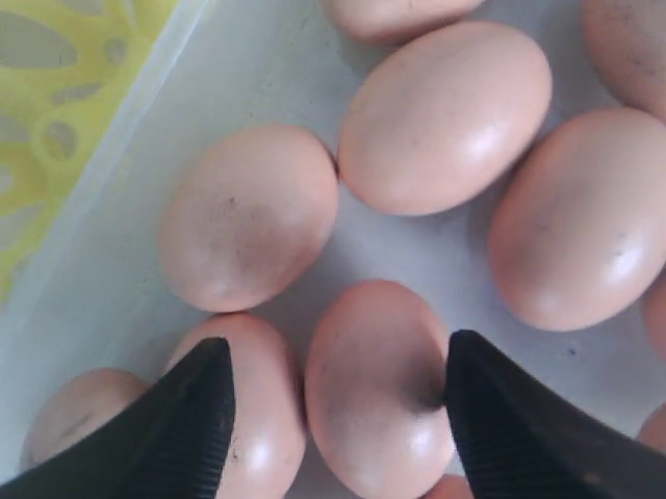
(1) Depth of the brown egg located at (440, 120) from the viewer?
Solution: I'd say 4.6 inches.
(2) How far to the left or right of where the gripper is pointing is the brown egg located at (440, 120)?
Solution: About 0.9 inches to the right.
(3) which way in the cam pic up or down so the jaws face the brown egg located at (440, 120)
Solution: Move the hand up.
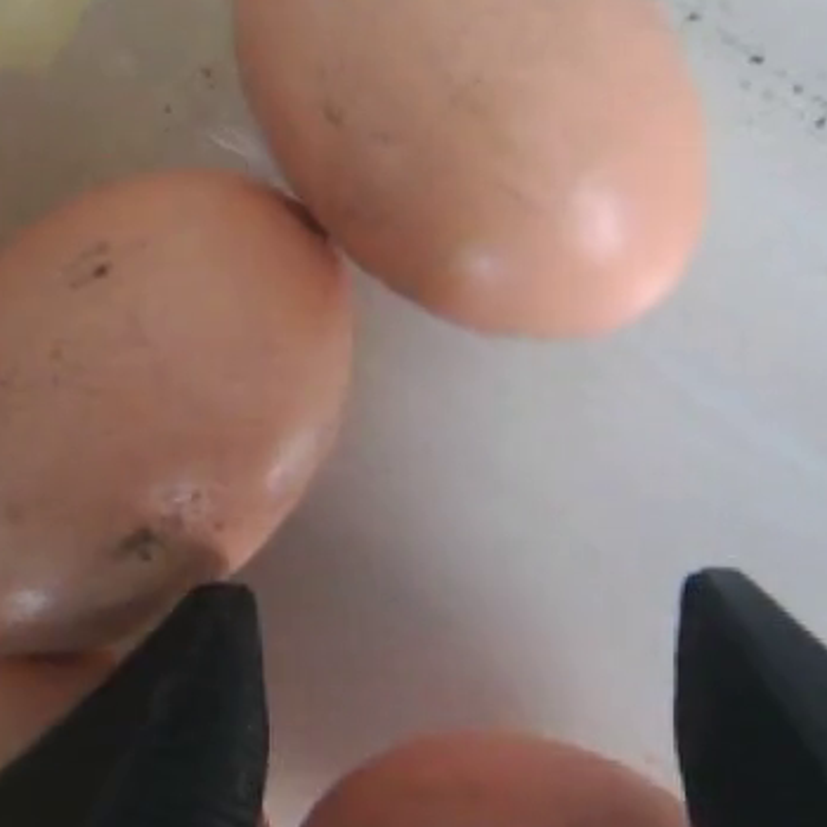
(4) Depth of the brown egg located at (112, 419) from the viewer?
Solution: I'd say 4.5 inches.
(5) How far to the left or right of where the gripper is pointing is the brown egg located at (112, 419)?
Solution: About 1.4 inches to the left.
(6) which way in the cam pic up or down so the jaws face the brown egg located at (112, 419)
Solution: Move the hand up.
